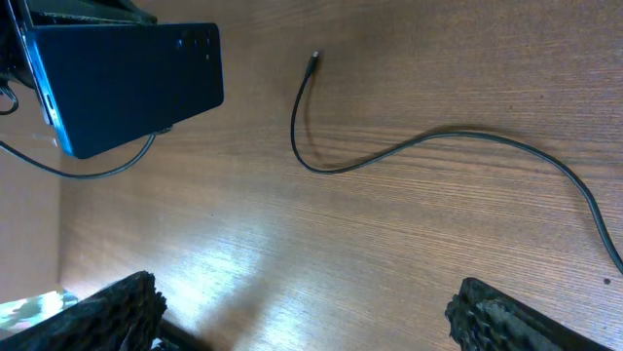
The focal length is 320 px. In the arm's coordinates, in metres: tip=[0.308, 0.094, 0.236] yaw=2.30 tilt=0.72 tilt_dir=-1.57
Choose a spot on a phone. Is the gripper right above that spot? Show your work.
Phone: pixel (128, 77)
Going straight down, the gripper lands at: (451, 216)
Gap right in the picture ≈ -0.165 m
Gap up in the picture ≈ 0.102 m
Picture right, in the arm's axes = (cos(yaw), sin(yaw)) = (cos(2.30), sin(2.30)) = (-0.666, 0.746)
Picture up, in the arm's axes = (-sin(yaw), cos(yaw)) = (-0.746, -0.666)
Move = gap right × picture right + gap up × picture up = -0.165 × (-0.666, 0.746) + 0.102 × (-0.746, -0.666) = (0.034, -0.191) m
New position = tip + move = (0.308, 0.094) + (0.034, -0.191) = (0.342, -0.097) m
Length of the move = √(0.034² + (-0.191)²) = 0.194 m
Lined up (within 0.02 m)? 0.194 ≥ 0.02, so no
